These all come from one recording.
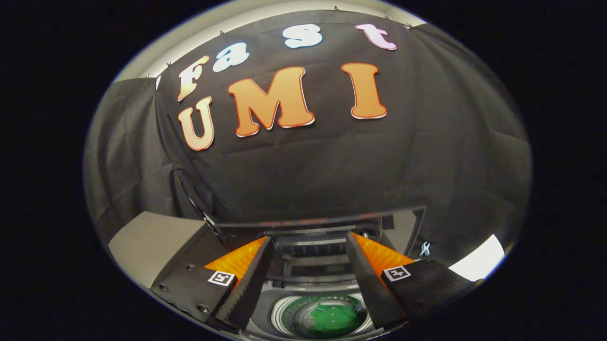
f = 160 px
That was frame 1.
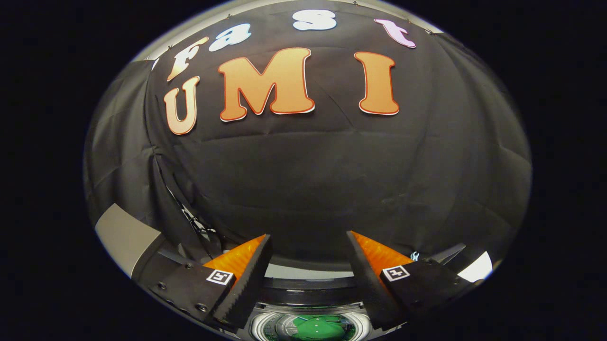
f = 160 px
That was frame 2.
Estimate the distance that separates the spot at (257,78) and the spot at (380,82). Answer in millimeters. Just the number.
450

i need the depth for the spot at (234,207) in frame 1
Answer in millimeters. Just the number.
898

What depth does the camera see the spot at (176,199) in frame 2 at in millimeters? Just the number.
793

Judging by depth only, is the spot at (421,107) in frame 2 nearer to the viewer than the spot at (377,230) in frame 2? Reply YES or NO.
YES.

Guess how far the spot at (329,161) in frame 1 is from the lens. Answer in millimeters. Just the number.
668

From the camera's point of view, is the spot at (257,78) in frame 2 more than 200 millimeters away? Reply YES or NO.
YES.

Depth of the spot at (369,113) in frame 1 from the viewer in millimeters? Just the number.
562

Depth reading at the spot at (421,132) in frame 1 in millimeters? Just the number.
552

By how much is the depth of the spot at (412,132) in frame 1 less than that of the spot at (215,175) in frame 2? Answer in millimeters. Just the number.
97

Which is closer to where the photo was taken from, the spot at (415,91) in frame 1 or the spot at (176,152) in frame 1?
spot at (415,91) in frame 1

